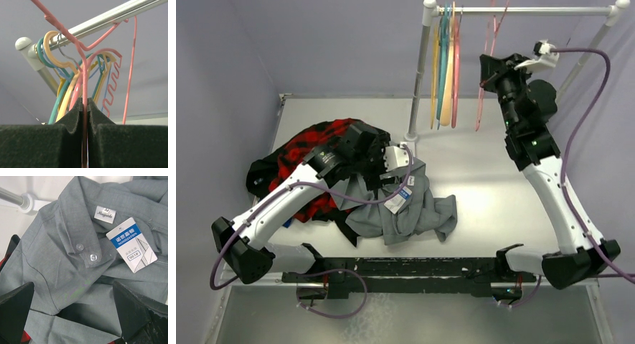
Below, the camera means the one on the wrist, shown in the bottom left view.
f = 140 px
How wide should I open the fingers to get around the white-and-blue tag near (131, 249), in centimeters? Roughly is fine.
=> The white-and-blue tag near (131, 249): about 5 cm.
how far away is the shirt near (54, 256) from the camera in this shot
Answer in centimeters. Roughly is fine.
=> 25 cm.
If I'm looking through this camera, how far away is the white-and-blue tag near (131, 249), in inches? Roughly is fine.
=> Maybe 9 in.
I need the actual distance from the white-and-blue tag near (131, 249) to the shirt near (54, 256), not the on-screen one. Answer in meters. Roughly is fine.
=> ~0.14 m
